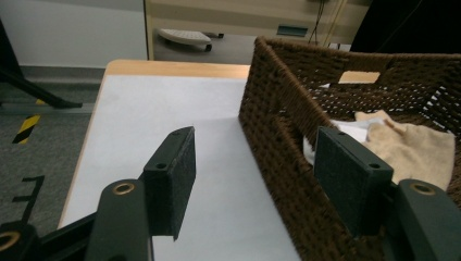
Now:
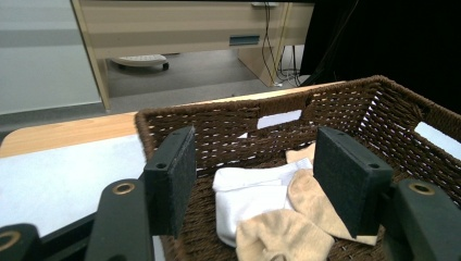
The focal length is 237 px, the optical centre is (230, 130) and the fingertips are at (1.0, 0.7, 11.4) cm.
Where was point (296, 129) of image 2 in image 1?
[370, 92]
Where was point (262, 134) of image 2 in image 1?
[342, 88]
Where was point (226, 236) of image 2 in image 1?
[311, 156]
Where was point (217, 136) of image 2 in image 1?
[306, 80]
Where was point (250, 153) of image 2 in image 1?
[326, 106]
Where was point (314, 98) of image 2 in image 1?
[395, 63]
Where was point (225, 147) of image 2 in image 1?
[309, 92]
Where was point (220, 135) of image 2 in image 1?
[308, 79]
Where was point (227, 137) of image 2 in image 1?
[313, 83]
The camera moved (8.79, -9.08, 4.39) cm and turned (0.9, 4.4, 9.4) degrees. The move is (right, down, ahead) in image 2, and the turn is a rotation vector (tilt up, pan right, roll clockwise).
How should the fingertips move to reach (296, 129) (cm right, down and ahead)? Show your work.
Same point in image 1: (370, 92)
Lens distortion: small
Corrected for the turn = (370, 92) rotated by (-0.9, -4.4, -9.4) degrees = (339, 77)
Shift in y = 77 − 129 = -52 px
Pixels from centre = 77 − 130 = -53 px
Depth = (focal length × move down − pixels from centre × move ahead) / shift = (237 × (-9.08) − (-53) × 4.39) / (-52) = (-2151.96 − (-232.67)) / (-52) = -1919.29 / (-52) = 36.9 cm
Right of the camera = (x − centre x) × depth / focal length = (296 − 230) × 36.9 / 237 = 10.3 cm
Down from the camera = (y − centre y) × depth / focal length = (129 − 130) × 36.9 / 237 = -0.2 cm
Offset = (right, down, depth) − fingertips = (10.3, -0.2, 36.9) − (1.0, 0.7, 11.4) = (9.3, -0.9, 25.5) cm
If I closed now, would that point be between the fingertips? no
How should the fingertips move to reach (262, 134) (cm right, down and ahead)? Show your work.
Same point in image 1: (342, 88)
Lens distortion: small
Corrected for the turn = (342, 88) rotated by (-0.9, -4.4, -9.4) degrees = (313, 77)
Shift in y = 77 − 134 = -57 px
Pixels from centre = 77 − 130 = -53 px
Depth = (focal length × move down − pixels from centre × move ahead) / shift = (237 × (-9.08) − (-53) × 4.39) / (-57) = (-2151.96 − (-232.67)) / (-57) = -1919.29 / (-57) = 33.7 cm
Right of the camera = (x − centre x) × depth / focal length = (262 − 230) × 33.7 / 237 = 4.6 cm
Down from the camera = (y − centre y) × depth / focal length = (134 − 130) × 33.7 / 237 = 0.6 cm
Offset = (right, down, depth) − fingertips = (4.6, 0.6, 33.7) − (1.0, 0.7, 11.4) = (3.6, -0.1, 22.3) cm
If I closed now, would that point be between the fingertips? no
